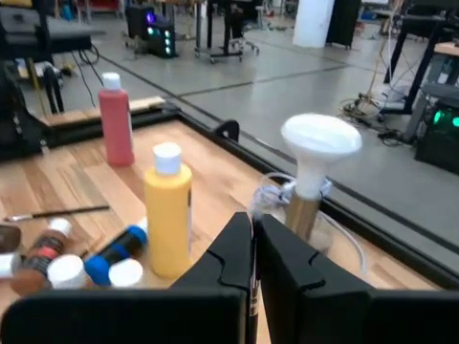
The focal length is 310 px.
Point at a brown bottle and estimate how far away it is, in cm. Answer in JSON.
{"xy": [29, 281], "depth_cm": 32.7}
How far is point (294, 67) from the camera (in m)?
4.86
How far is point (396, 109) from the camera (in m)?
3.06
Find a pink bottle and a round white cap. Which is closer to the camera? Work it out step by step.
Pink bottle: at (112, 95), depth ≈ 51.0 cm
Round white cap: at (124, 271), depth ≈ 25.6 cm
Comparison: 25.6 < 51.0
Closer: round white cap
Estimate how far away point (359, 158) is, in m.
2.49
